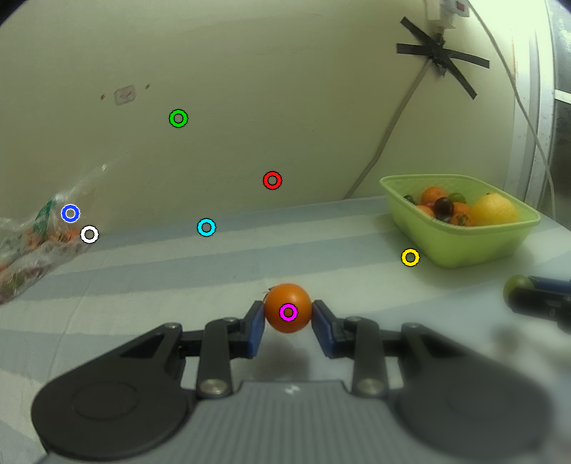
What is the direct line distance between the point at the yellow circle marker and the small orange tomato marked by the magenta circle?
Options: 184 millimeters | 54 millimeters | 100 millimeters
184 millimeters
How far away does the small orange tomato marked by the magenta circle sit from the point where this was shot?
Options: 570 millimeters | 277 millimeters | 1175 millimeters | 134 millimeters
134 millimeters
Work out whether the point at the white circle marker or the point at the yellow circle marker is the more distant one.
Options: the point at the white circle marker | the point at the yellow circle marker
the point at the white circle marker
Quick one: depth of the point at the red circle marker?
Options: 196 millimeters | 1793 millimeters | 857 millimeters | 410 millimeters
410 millimeters
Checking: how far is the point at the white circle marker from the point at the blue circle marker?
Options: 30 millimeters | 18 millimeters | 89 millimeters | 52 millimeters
52 millimeters
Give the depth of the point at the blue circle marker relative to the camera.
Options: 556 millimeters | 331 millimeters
331 millimeters
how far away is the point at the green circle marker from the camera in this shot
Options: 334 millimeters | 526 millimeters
334 millimeters
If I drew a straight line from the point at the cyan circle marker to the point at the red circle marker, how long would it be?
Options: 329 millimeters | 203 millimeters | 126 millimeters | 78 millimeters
126 millimeters
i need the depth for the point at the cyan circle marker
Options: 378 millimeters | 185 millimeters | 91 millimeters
378 millimeters
